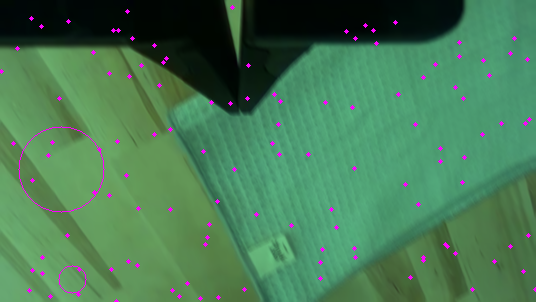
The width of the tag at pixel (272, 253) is 1.3 inches.
